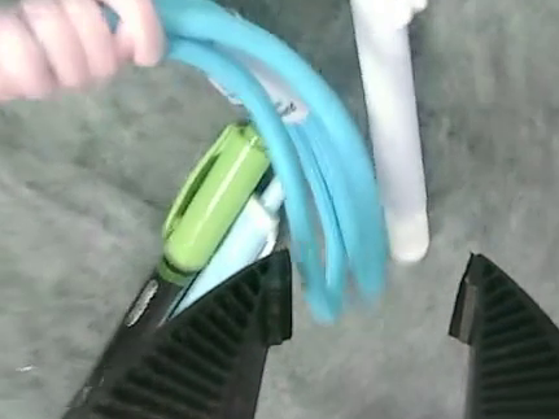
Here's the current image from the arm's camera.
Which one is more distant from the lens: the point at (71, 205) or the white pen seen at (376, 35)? The point at (71, 205)
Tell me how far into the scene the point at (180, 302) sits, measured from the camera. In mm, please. About 169 mm
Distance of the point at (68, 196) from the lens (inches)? About 6.6 in
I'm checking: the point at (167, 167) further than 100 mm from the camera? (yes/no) Yes
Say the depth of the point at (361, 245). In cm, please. About 14.6 cm
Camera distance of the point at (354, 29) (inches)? About 5.6 in
